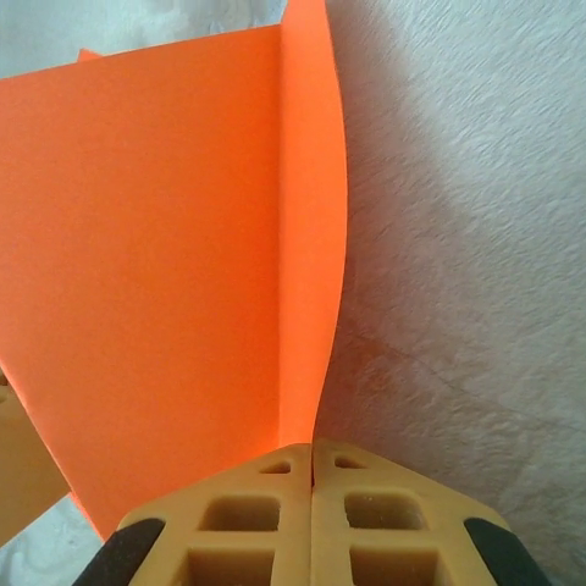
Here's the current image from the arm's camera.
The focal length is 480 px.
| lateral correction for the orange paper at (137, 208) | left by 34 mm |
